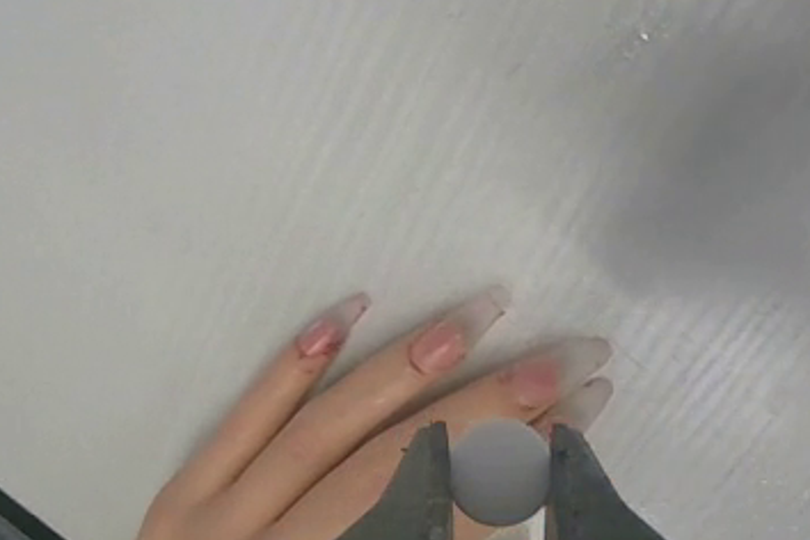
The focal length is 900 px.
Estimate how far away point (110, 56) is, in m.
0.211
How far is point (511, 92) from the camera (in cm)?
18.3
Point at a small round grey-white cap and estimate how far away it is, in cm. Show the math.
Location: (502, 458)
Edge pixels: (499, 419), (499, 525)
Size in the image = 525 - 419 = 106 px
Actual size: about 1.5 cm
Depth = focal length * actual size / size in the image = 900 * 1.5 / 106 = 12.7 cm
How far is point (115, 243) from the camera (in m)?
0.232
